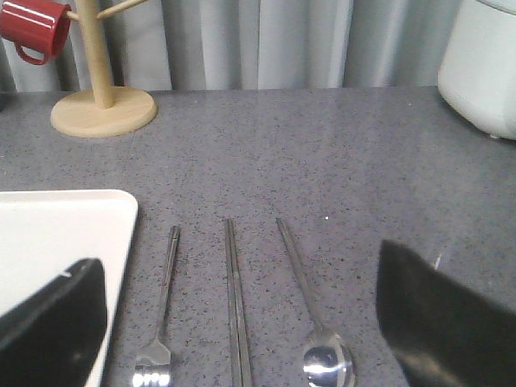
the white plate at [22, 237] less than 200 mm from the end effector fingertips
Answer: No.
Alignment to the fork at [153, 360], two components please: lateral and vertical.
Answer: Left by 64 mm / down by 168 mm.
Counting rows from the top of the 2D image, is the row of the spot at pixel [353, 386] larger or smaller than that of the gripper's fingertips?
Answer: Larger.
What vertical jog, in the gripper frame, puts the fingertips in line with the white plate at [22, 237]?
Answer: Down by 136 mm.
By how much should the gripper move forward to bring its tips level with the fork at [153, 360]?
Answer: 145 mm.
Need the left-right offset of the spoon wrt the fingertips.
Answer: Right by 62 mm.
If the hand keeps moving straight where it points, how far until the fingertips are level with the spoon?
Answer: 143 mm.
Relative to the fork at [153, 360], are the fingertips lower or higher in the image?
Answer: Higher.
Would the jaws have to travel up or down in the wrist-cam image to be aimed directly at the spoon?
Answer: Down.
